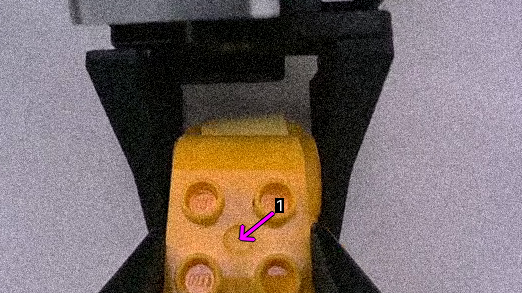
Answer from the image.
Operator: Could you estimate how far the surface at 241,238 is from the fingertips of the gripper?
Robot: I'd put it at 1.2 centimetres.
